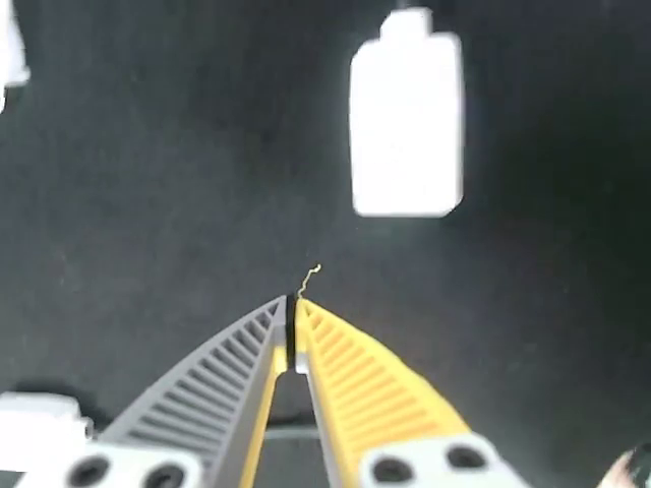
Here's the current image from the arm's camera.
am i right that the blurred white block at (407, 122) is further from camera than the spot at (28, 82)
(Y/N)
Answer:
N
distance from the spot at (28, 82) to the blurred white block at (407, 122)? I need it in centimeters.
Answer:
My estimate is 15.9 centimeters.
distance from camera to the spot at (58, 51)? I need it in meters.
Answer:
The camera is 0.189 meters from the spot at (58, 51).
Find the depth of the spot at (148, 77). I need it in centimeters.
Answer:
Estimated at 18.1 centimeters.
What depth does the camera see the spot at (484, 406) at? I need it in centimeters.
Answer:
About 17.4 centimeters from the camera.
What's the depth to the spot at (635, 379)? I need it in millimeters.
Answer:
Approximately 157 millimeters.
